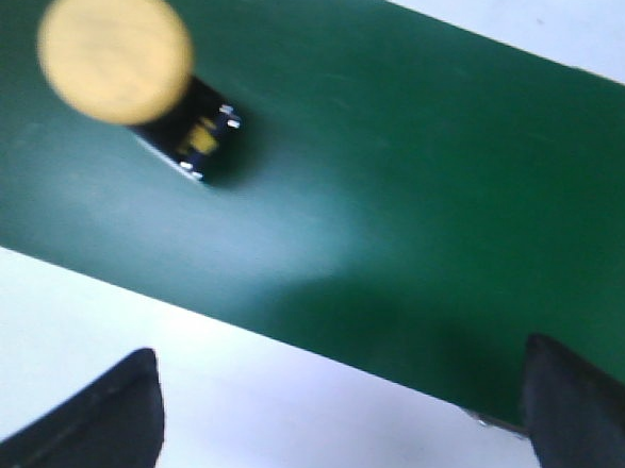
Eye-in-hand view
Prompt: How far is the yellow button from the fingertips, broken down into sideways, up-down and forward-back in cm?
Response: 5.7 cm left / 6.8 cm up / 3.7 cm forward.

